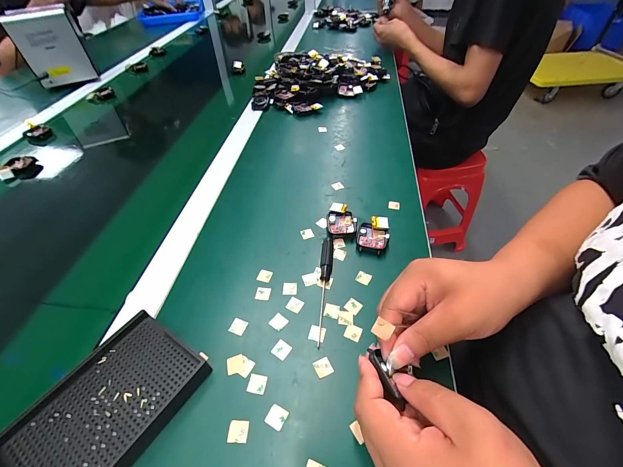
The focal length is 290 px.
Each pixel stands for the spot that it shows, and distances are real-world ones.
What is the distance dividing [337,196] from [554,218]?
0.838 feet

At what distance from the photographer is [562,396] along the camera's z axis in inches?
8.22

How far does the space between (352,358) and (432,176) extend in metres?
0.892

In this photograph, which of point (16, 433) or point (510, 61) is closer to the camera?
point (16, 433)

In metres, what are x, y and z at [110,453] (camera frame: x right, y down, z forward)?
(-0.150, 0.165, 0.220)

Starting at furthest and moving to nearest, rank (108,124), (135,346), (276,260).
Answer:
(108,124) > (276,260) > (135,346)

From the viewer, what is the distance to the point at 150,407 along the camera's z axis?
24.0 centimetres

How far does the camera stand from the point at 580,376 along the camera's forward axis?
209 millimetres

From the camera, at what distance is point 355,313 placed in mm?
312

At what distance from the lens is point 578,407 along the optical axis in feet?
0.652

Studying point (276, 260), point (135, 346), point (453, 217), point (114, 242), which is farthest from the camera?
point (453, 217)

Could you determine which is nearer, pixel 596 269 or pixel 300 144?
pixel 596 269

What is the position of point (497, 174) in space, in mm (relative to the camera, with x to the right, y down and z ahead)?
(1148, -364, 1814)

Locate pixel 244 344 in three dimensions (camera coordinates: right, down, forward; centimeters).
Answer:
(-6.5, 10.9, 28.9)

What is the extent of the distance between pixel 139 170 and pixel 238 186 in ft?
3.790

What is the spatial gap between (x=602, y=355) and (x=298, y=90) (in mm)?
630

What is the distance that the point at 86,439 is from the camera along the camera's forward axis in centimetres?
22.7

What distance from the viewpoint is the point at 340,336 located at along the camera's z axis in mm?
294

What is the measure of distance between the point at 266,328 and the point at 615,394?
266 mm

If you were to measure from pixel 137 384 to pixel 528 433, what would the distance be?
1.007 feet

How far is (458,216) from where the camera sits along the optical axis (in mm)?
1491

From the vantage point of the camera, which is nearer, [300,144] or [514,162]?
[300,144]

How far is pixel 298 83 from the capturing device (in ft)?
2.098
